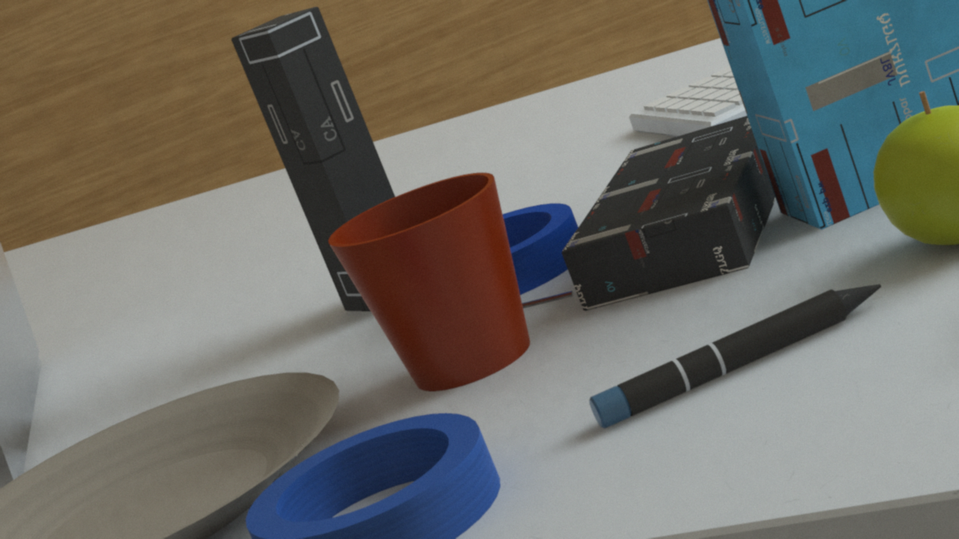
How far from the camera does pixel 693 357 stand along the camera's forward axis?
71.6 centimetres

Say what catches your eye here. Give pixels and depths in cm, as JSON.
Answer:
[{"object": "box", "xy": [315, 129], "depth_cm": 99.6}, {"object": "cup", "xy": [440, 280], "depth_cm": 81.4}]

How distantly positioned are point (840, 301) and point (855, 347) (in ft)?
0.10

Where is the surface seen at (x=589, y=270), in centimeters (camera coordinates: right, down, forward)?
(5.6, 0.1, 86.8)

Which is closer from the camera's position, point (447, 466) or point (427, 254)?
point (447, 466)

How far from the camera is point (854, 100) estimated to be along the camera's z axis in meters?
0.85

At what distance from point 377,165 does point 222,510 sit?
1.091ft

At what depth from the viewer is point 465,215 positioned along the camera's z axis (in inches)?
31.94

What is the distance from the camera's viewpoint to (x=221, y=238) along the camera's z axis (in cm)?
144.2

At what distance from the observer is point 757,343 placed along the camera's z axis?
0.72 metres

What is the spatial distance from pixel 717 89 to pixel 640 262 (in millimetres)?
354

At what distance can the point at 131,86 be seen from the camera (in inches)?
143.72

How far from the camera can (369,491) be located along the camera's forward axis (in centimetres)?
74.3

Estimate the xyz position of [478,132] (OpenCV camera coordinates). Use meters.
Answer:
(-0.001, -0.116, 1.459)

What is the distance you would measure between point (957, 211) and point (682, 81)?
619mm

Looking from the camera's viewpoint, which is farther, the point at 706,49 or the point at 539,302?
the point at 706,49

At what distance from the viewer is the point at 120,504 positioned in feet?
2.78

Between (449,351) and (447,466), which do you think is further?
(449,351)
